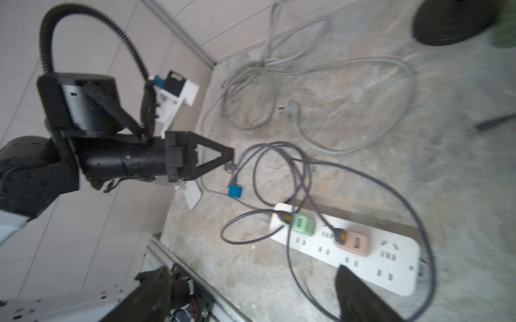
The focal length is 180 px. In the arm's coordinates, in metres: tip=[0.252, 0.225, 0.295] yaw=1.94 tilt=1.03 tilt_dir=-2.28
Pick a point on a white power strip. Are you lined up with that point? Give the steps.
White power strip: pixel (389, 266)
Where the gripper would land if it went straight down: (351, 260)
Error right in the image ≈ 0.047 m
Error up in the image ≈ -0.006 m
Image right, in the arm's axes = (cos(yaw), sin(yaw)) = (cos(1.94), sin(1.94)) = (-0.361, 0.933)
Image up, in the arm's axes = (-sin(yaw), cos(yaw)) = (-0.933, -0.361)
Move = error right × image right + error up × image up = 0.047 × (-0.361, 0.933) + (-0.006) × (-0.933, -0.361) = (-0.011, 0.046) m
New position = tip + move = (0.252, 0.225) + (-0.011, 0.046) = (0.241, 0.271) m
Distance to move = √((-0.011)² + 0.046²) = 0.047 m
Lined up (within 0.02 m)? 0.047 ≥ 0.02, so no
